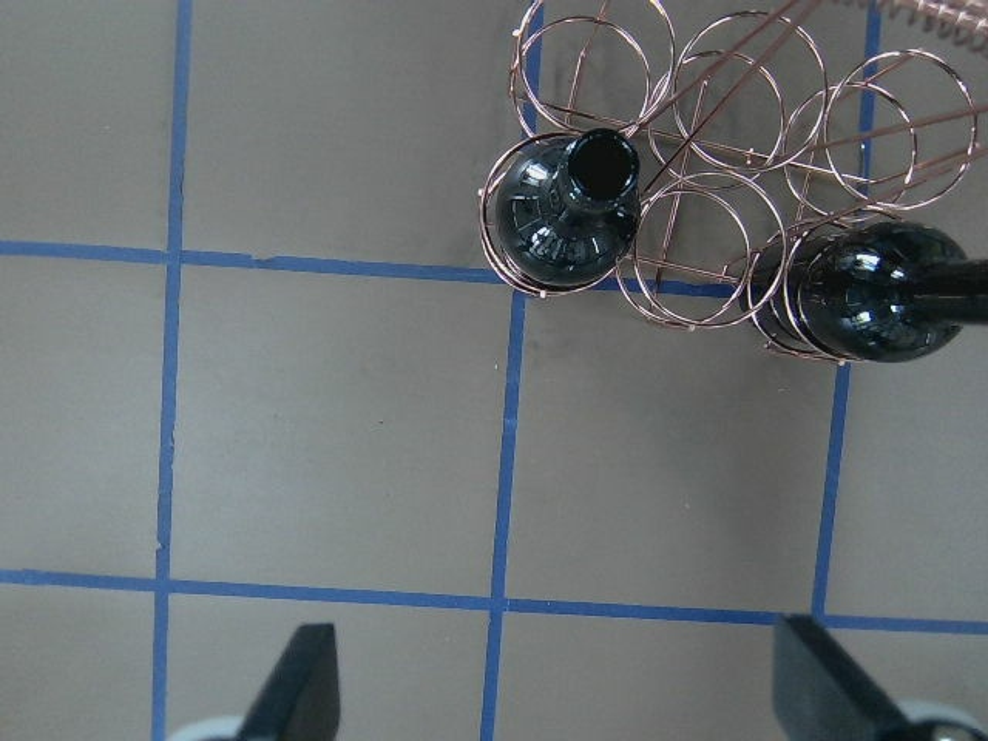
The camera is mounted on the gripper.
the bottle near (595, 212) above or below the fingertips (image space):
above
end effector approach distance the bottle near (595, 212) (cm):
11.2
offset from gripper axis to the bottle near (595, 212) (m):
0.023 right and 0.107 up
